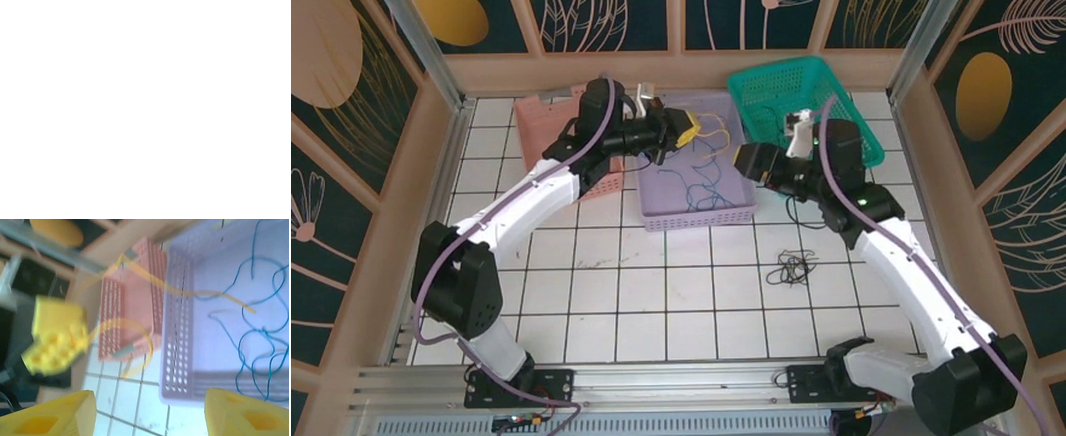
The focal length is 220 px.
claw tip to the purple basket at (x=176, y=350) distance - 33.7 cm
